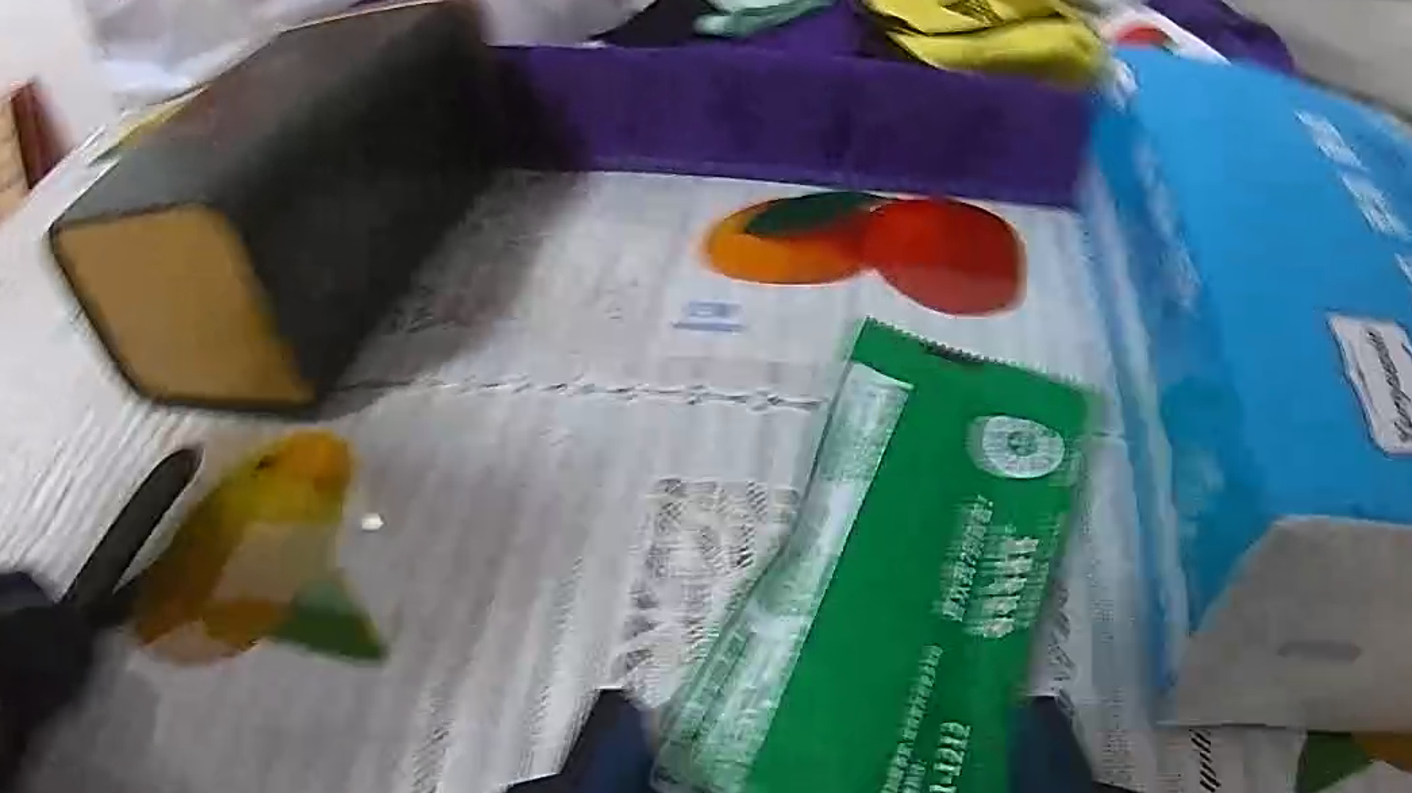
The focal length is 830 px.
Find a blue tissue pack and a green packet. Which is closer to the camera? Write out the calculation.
Blue tissue pack: pixel (1353, 396), depth ≈ 9.6 cm
Green packet: pixel (893, 653), depth ≈ 13.0 cm
Depths: 9.6 < 13.0
Closer: blue tissue pack
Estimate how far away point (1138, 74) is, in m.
0.167
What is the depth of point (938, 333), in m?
0.189
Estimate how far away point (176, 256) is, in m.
0.130
